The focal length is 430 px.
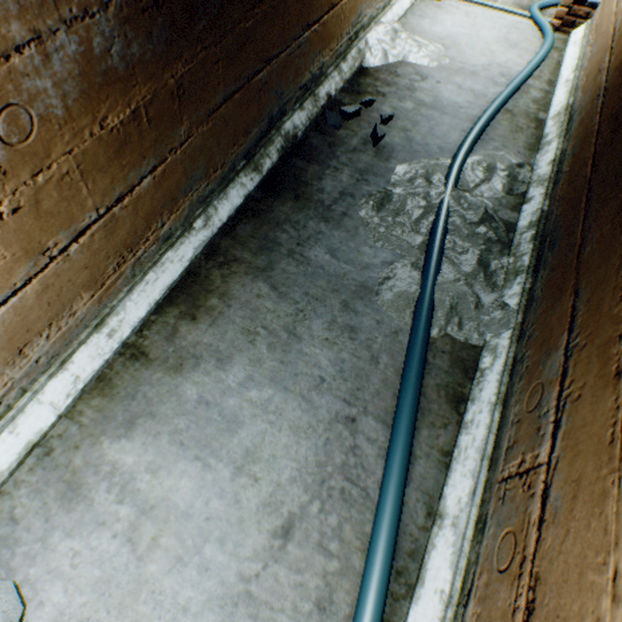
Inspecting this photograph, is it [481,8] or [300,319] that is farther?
[481,8]

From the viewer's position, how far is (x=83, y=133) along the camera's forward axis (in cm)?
134

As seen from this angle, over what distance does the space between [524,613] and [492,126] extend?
305 centimetres

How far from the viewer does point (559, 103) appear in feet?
10.5

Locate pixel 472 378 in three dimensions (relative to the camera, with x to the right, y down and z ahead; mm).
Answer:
(756, 306, 2079)

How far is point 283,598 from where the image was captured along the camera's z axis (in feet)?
5.23

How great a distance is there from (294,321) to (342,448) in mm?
636

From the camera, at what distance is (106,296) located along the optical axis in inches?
73.5

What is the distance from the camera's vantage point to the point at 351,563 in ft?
5.47

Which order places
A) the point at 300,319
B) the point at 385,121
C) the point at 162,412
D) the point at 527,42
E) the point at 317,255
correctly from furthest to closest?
the point at 527,42 > the point at 385,121 > the point at 317,255 > the point at 300,319 > the point at 162,412

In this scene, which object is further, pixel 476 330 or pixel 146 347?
pixel 476 330

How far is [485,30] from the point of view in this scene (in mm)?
3948

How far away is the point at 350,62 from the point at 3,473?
134 inches

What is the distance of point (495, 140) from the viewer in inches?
120

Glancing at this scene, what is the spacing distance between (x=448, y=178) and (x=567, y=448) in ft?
6.21

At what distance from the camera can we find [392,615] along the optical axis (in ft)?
5.26

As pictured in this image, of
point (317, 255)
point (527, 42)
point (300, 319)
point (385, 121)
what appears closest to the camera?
point (300, 319)

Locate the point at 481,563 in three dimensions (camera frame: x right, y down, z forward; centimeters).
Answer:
(53, 77, 143)

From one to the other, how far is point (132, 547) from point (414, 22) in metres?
4.61

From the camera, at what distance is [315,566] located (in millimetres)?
1651

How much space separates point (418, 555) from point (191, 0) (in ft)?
7.35

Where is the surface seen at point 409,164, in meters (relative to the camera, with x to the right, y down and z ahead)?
(0.66, -1.00, 2.83)

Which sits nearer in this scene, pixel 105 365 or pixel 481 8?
pixel 105 365
